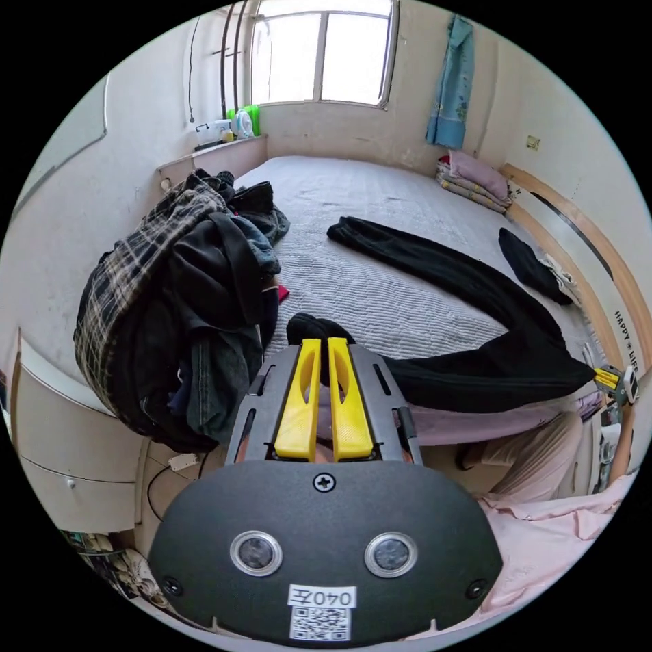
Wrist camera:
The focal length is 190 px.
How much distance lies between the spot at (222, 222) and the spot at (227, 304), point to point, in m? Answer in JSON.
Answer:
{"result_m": 0.145}
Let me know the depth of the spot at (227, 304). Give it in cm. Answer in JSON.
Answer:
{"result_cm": 24.5}
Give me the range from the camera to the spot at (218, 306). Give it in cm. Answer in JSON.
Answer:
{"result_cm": 23.9}
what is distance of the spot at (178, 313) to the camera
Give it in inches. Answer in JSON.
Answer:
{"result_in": 8.9}
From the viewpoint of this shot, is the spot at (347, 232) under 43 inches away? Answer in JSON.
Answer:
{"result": true}
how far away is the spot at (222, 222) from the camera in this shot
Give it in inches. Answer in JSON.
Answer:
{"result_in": 10.4}
